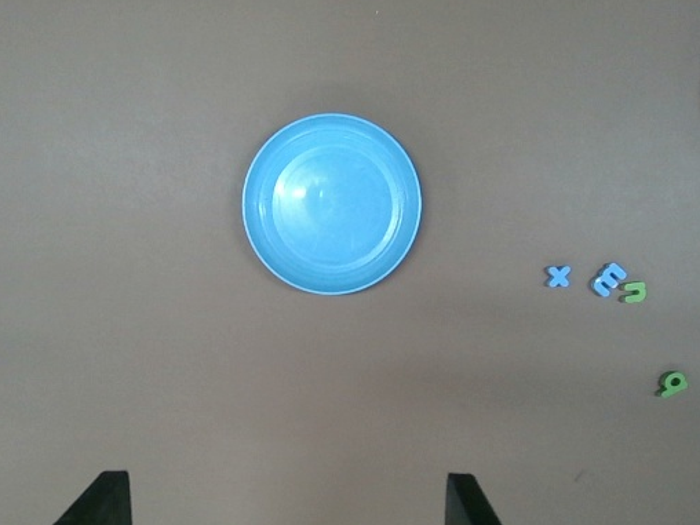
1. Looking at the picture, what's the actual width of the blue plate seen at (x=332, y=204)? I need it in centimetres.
20
